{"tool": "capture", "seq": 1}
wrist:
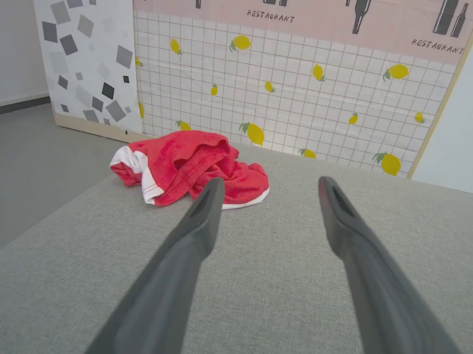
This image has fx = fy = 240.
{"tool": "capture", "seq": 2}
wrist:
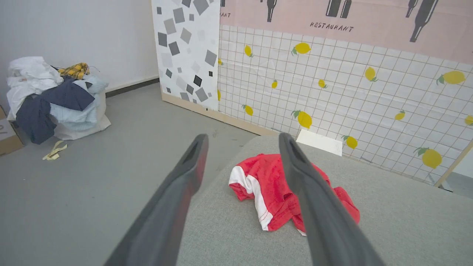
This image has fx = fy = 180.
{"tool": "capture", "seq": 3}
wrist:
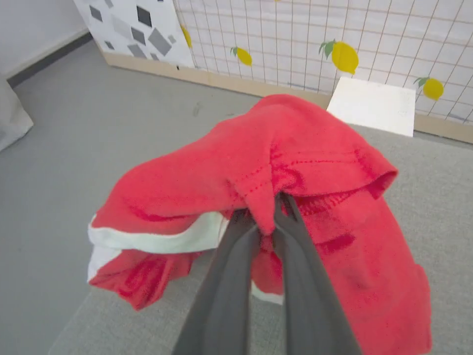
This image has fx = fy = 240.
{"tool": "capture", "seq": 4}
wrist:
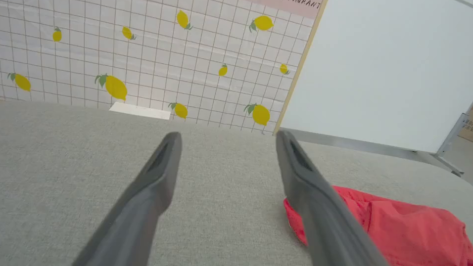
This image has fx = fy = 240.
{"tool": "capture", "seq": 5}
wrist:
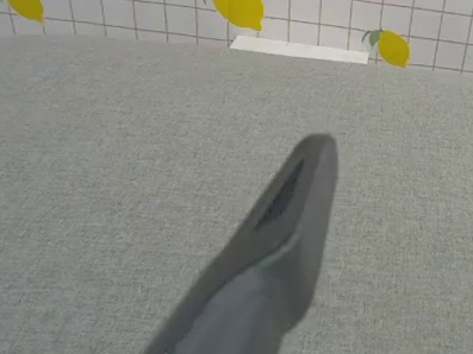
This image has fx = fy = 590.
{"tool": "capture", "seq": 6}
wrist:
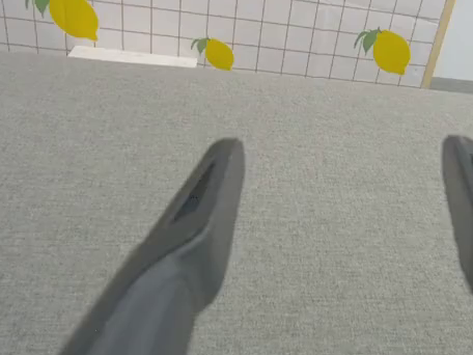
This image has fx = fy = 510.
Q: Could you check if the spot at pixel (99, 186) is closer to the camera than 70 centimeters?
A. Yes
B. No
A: A
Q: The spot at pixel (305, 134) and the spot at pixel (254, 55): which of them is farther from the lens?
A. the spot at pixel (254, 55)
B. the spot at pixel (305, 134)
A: A
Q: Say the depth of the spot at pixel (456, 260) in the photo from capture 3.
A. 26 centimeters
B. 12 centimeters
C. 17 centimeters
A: C
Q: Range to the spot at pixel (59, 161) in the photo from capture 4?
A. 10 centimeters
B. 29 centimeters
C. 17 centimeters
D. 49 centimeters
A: B
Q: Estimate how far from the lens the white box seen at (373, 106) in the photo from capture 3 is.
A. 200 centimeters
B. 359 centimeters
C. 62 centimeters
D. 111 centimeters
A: C
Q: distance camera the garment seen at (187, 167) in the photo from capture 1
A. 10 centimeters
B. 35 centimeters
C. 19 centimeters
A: B
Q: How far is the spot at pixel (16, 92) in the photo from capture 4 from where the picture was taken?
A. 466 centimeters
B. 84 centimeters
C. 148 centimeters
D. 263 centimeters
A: B
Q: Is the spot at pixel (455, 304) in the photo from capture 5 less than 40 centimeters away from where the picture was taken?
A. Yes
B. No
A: A
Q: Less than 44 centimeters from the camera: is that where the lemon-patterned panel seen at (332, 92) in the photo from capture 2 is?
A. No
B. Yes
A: A
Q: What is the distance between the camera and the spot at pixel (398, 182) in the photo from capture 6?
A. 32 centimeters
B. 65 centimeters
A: A
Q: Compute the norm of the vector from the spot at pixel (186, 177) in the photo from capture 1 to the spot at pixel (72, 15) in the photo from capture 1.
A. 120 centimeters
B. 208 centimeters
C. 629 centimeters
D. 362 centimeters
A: A
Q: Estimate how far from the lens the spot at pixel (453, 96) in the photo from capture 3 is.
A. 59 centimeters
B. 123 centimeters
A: A
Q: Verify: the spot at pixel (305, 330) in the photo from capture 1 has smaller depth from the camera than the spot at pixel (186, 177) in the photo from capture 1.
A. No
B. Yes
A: B
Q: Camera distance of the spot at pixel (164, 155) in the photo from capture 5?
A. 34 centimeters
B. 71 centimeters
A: A
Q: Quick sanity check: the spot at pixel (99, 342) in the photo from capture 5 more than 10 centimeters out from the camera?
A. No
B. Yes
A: B
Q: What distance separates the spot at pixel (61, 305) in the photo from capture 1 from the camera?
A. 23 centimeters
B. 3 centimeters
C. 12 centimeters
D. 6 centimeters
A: A
